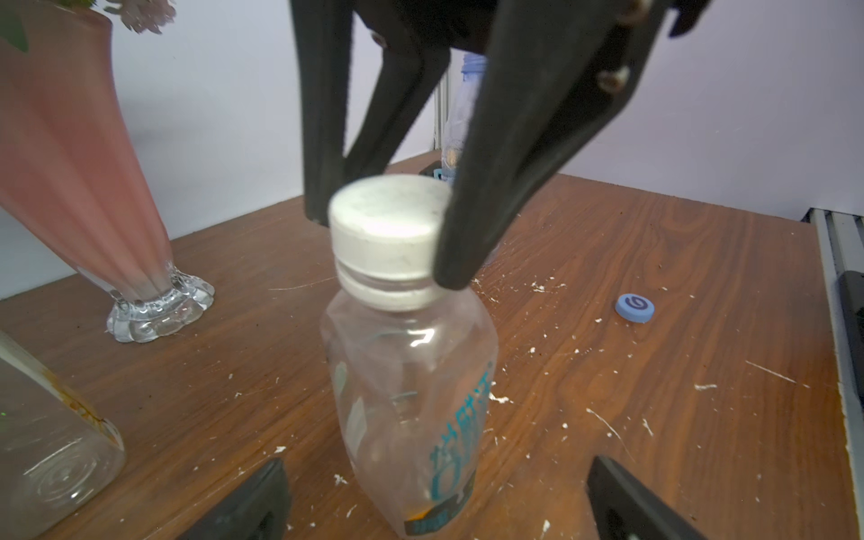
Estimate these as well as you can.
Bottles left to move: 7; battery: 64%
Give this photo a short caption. Gripper at a white-capped bottle
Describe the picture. Dark gripper fingers reach around the top of a clear, white-capped bottle on a wooden table, with a pink and clear glass vase, another clear container and a small blue cap nearby.
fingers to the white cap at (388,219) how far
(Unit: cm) 7.1 centimetres
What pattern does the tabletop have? Brown wood grain
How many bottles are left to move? There are 7 bottles left to move.
